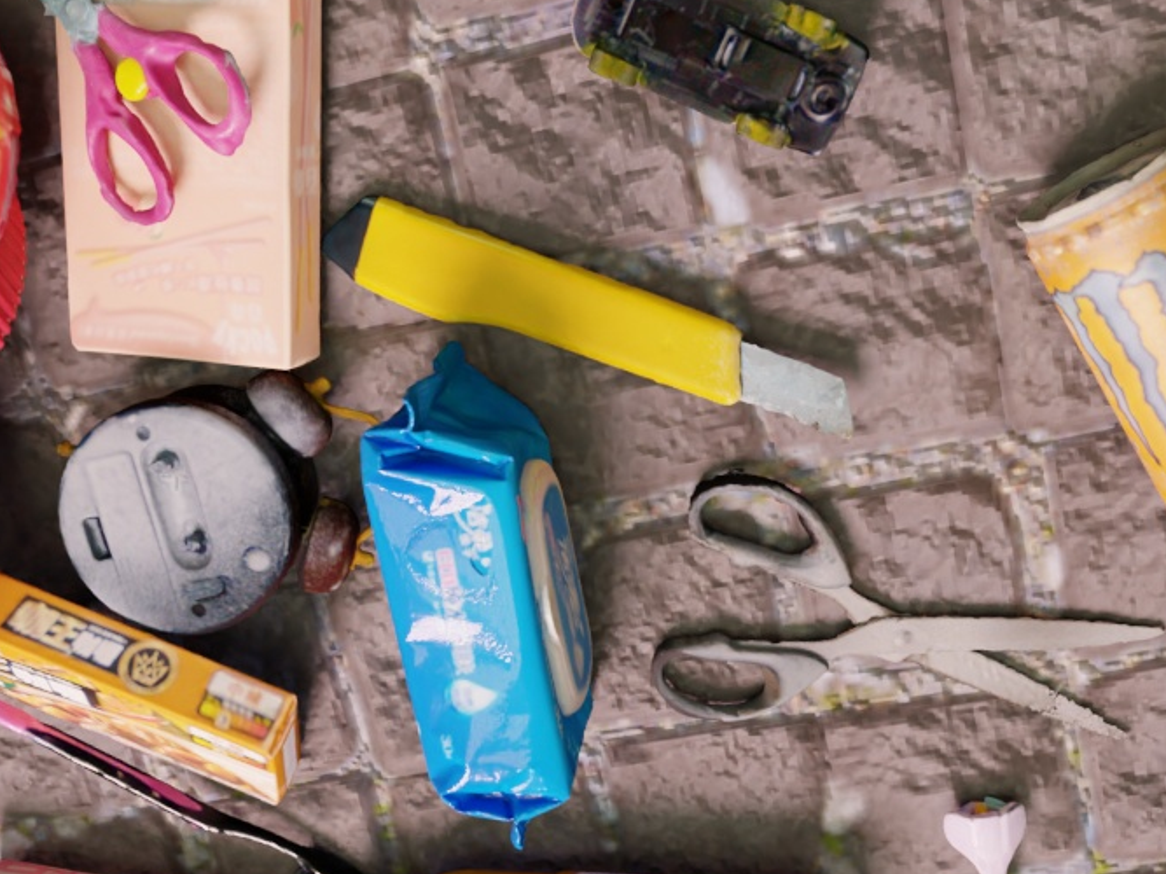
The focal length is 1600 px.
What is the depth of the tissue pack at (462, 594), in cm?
53.6
